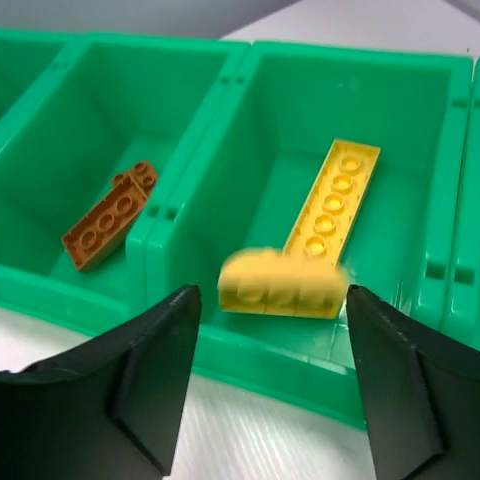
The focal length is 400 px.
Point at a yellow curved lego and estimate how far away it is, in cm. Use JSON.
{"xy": [269, 282], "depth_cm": 18.7}
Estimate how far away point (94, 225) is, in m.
0.254
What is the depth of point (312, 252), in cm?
21.4
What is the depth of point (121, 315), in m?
0.183
